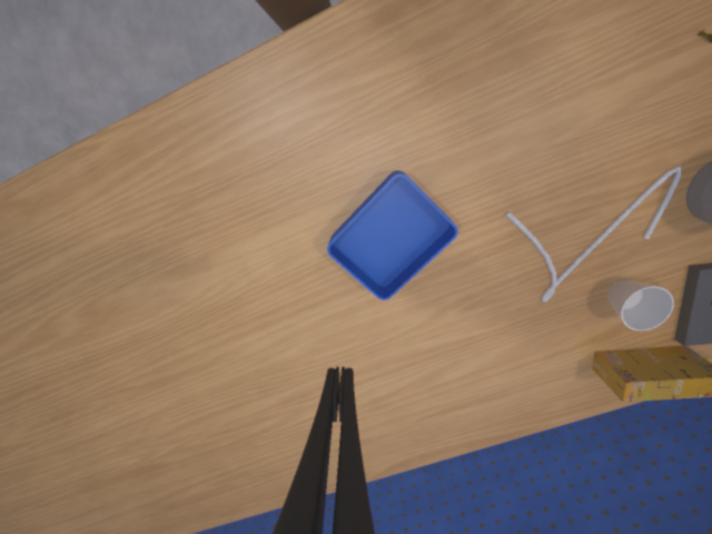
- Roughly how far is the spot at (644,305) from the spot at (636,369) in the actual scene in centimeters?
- 6.9 cm.
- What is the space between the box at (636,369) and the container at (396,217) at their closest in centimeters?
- 23.0 cm.
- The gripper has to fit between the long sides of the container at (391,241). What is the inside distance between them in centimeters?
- 8.0 cm.
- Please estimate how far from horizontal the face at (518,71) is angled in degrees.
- 0 degrees.
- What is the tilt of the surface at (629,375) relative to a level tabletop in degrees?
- 90 degrees.
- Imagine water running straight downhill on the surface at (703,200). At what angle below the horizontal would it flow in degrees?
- 85 degrees.
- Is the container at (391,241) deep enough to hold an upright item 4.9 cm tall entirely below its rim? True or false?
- False.
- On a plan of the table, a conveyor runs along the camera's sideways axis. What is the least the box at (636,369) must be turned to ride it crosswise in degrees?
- 80 degrees.
